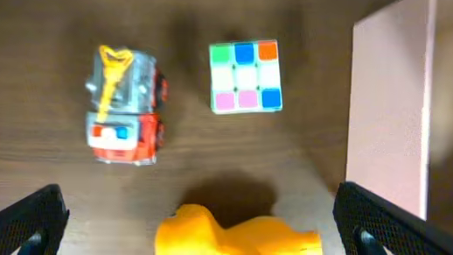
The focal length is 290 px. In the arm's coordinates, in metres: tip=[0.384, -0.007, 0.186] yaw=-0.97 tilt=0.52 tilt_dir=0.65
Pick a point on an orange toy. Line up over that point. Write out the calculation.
Orange toy: at (191, 234)
Going straight down, the gripper lands at: (208, 142)
Offset right in the picture ≈ -0.013 m
Offset up in the picture ≈ -0.072 m
Picture right, in the arm's axes = (cos(yaw), sin(yaw)) = (cos(-0.97), sin(-0.97)) = (0.565, -0.825)
Picture up, in the arm's axes = (-sin(yaw), cos(yaw)) = (0.825, 0.565)
Move = offset right × picture right + offset up × picture up = -0.013 × (0.565, -0.825) + (-0.072) × (0.825, 0.565) = (-0.067, -0.030) m
Goal = tip + move = (0.384, -0.007) + (-0.067, -0.030) = (0.317, -0.037) m
Distance to move = √((-0.067)² + (-0.030)²) = 0.073 m
Lined up before moving (within 0.02 m)? 0.073 ≥ 0.02, so no
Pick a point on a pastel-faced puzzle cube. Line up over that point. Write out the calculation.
Pastel-faced puzzle cube: at (243, 61)
Going straight down, the gripper lands at: (208, 142)
Offset right in the picture ≈ 0.030 m
Offset up in the picture ≈ 0.073 m
Picture right, in the arm's axes = (cos(yaw), sin(yaw)) = (cos(-0.97), sin(-0.97)) = (0.565, -0.825)
Picture up, in the arm's axes = (-sin(yaw), cos(yaw)) = (0.825, 0.565)
Move = offset right × picture right + offset up × picture up = 0.030 × (0.565, -0.825) + 0.073 × (0.825, 0.565) = (0.077, 0.016) m
Goal = tip + move = (0.384, -0.007) + (0.077, 0.016) = (0.461, 0.009) m
Distance to move = √(0.077² + 0.016²) = 0.079 m
Lined up before moving (within 0.02 m)? 0.079 ≥ 0.02, so no
